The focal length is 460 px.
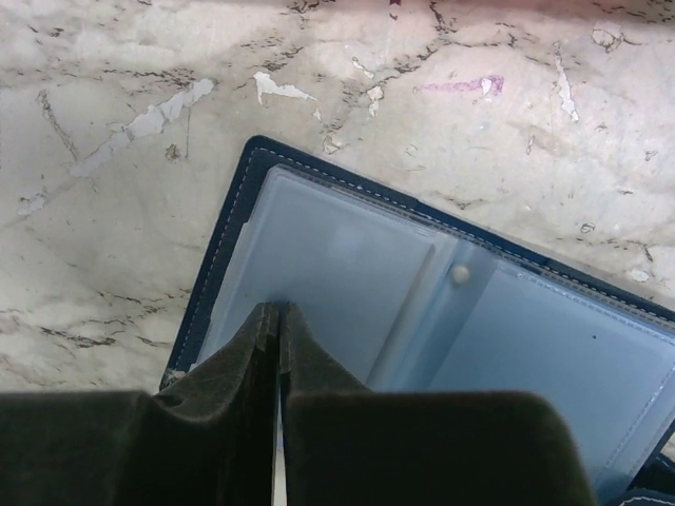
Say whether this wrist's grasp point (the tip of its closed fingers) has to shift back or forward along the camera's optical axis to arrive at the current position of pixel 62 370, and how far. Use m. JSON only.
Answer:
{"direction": "forward", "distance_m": 0.023}

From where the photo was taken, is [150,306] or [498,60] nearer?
[498,60]

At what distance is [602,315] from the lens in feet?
0.476

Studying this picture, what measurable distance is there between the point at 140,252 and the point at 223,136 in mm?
51

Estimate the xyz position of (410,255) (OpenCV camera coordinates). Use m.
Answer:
(0.023, 0.001, 0.147)

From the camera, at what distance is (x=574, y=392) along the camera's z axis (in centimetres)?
14.9

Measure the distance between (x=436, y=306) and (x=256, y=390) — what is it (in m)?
0.079

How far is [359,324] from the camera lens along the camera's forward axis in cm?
15.3

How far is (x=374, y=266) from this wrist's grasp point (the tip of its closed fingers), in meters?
0.034

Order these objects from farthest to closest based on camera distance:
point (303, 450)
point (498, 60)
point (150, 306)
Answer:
point (150, 306) → point (498, 60) → point (303, 450)

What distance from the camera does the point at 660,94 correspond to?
5.56 inches

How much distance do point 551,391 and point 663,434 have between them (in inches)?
1.53

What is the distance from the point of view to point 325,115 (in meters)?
0.146

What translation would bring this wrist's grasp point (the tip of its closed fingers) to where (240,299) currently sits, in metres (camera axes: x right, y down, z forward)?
(-0.015, -0.004, 0.008)

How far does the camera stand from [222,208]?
15.3cm

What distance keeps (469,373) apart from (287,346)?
76mm

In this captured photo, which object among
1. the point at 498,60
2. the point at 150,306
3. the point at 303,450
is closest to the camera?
the point at 303,450

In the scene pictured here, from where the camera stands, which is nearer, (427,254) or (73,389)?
(427,254)

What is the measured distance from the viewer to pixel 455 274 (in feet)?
0.483

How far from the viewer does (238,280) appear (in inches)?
6.11

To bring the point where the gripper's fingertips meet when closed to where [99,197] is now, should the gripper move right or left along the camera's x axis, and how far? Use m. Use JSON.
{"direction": "left", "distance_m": 0.065}

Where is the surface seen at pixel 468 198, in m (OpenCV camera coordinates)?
(0.041, -0.017, 0.150)

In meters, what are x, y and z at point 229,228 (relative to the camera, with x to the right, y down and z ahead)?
(-0.037, -0.008, 0.153)

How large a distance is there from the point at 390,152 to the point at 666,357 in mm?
104

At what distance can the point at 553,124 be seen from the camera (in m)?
0.144

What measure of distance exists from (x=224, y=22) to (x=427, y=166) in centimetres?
7.8
